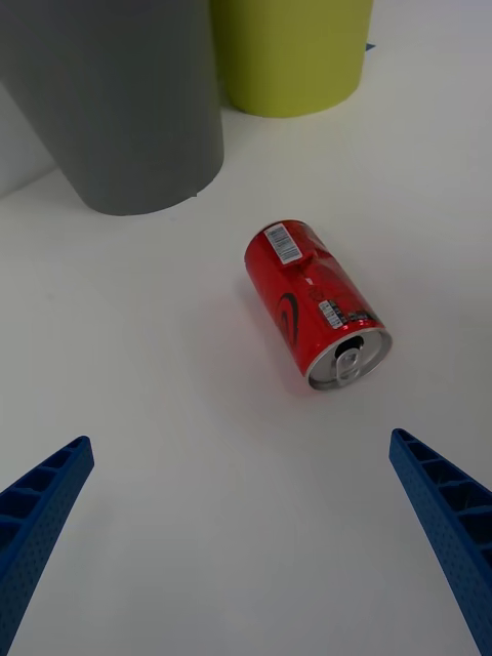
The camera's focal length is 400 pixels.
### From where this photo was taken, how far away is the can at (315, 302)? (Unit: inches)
Roughly 8.7 in.

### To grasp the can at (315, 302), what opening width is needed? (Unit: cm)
Looks like 5.1 cm.

